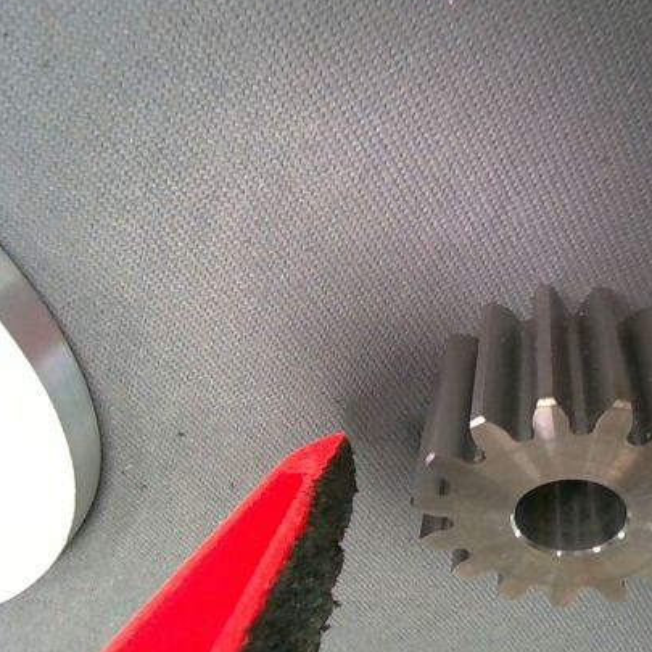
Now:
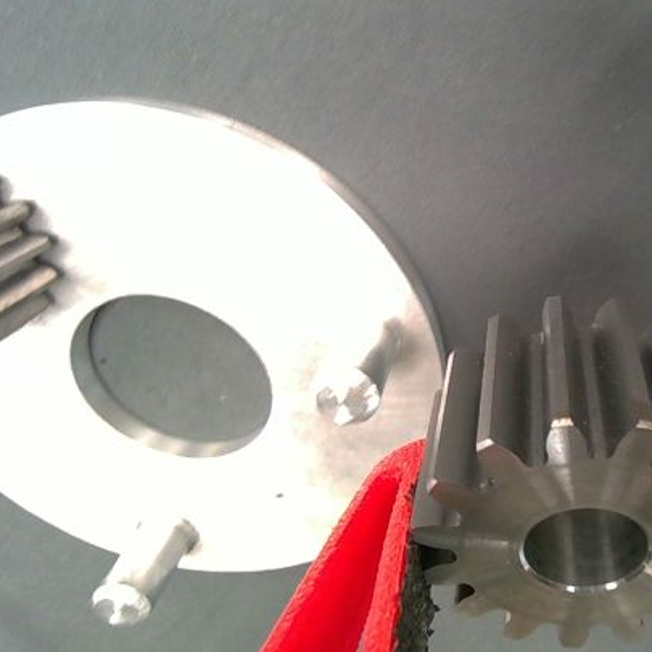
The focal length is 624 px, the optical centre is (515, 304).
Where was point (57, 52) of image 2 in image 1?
out of view
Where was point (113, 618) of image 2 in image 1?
out of view
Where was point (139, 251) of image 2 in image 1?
out of view
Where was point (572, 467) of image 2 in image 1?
moved
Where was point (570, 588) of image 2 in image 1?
moved
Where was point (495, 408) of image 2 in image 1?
on the gripper
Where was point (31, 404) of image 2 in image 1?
out of view
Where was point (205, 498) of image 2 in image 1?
out of view
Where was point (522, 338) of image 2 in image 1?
on the gripper
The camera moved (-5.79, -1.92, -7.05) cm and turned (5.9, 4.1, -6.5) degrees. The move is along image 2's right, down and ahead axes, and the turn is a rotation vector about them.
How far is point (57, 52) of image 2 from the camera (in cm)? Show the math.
Same point in image 1: out of view, so can't triangulate
Estimated depth ≈ 11.9 cm
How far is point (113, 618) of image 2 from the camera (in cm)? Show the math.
Same point in image 1: out of view, so can't triangulate
Estimated depth ≈ 14.5 cm
